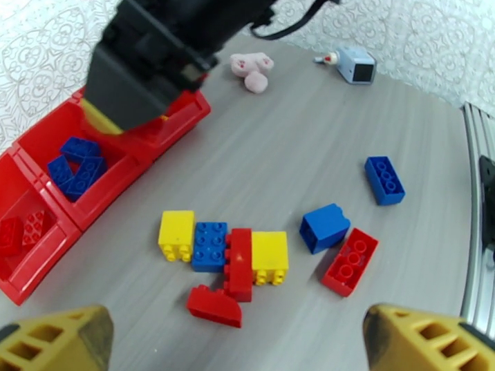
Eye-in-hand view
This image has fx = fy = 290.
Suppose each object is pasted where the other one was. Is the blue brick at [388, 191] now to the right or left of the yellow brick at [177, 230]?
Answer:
left
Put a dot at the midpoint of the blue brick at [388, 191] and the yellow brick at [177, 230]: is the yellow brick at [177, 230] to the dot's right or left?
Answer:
left
